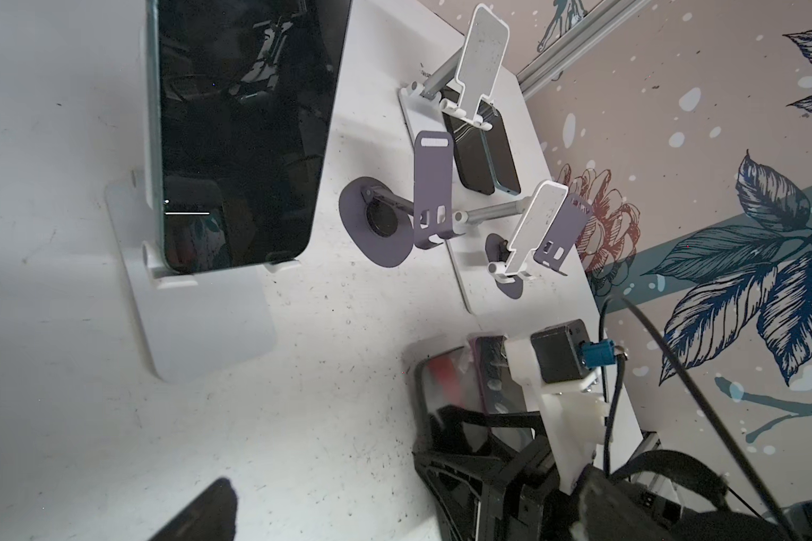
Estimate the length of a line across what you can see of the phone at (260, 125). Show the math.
Physical size ≈ 7.1 cm
Edge pixels: (147, 125), (329, 125)
Size in pixels = 329 − 147 = 182 px
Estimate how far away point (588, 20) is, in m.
0.701
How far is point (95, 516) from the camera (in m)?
0.157
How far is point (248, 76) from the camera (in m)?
0.134
